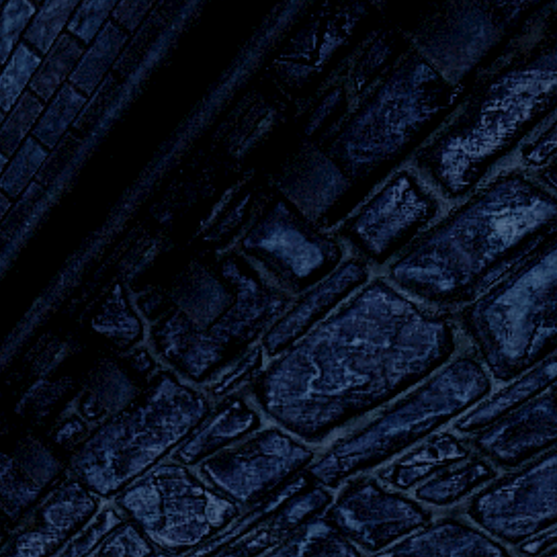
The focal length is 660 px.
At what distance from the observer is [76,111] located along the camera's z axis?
356 cm

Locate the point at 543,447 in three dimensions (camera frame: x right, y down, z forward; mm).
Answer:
(1838, 1249, 5025)

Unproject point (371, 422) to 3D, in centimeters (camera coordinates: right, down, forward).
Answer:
(65, 109, 493)

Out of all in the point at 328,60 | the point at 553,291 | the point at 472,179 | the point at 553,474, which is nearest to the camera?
the point at 328,60

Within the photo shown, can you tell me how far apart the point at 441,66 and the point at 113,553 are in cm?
450

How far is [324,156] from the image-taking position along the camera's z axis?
4060 mm

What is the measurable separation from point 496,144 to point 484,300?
98 cm

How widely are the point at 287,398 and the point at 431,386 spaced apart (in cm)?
99

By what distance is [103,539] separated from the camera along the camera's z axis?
539cm

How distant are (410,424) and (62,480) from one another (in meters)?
2.82

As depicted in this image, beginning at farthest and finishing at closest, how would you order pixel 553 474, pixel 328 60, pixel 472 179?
1. pixel 553 474
2. pixel 472 179
3. pixel 328 60

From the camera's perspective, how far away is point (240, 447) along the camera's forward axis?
5.01 metres

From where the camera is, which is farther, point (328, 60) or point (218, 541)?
point (218, 541)

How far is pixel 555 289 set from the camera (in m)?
4.57

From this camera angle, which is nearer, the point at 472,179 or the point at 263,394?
the point at 472,179

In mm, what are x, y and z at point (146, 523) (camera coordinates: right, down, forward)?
(-1136, 2115, 5315)

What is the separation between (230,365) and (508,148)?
2.17 meters

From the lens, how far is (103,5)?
3.38 meters

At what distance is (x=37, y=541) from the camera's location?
5.40 metres

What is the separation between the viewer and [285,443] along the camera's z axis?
5001 mm

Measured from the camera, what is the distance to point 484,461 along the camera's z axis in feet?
16.6

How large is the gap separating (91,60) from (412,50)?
1.76 meters

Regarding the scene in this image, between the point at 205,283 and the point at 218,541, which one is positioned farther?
the point at 218,541
